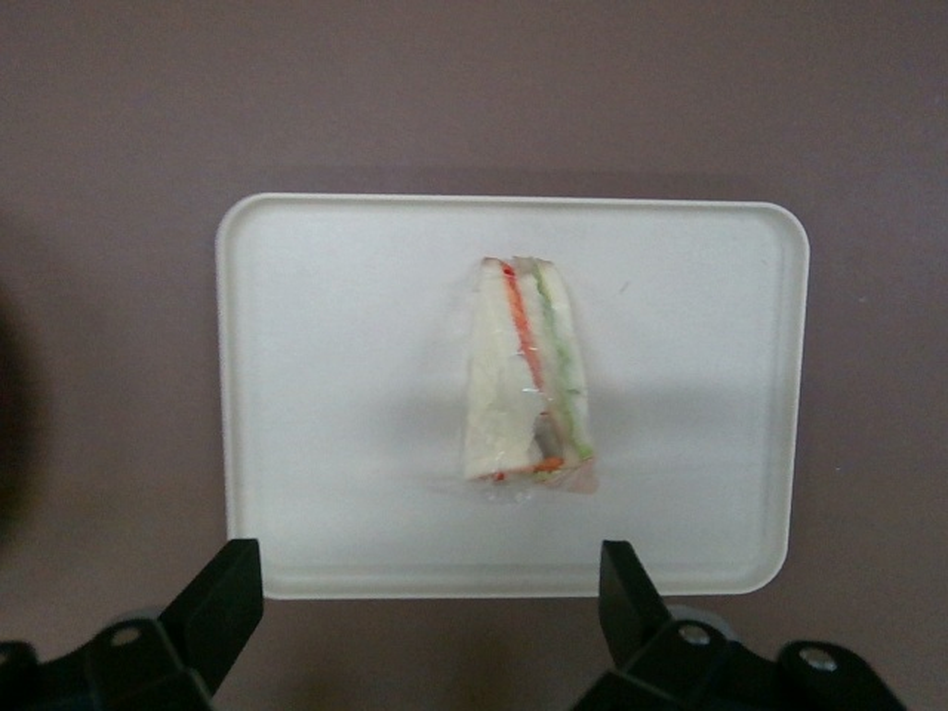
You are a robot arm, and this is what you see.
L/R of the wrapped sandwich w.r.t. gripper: right
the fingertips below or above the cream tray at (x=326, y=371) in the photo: below
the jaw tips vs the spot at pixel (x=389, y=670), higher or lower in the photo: higher
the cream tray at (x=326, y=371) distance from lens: 37.7 centimeters
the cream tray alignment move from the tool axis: 8.6 centimeters left and 1.1 centimeters up
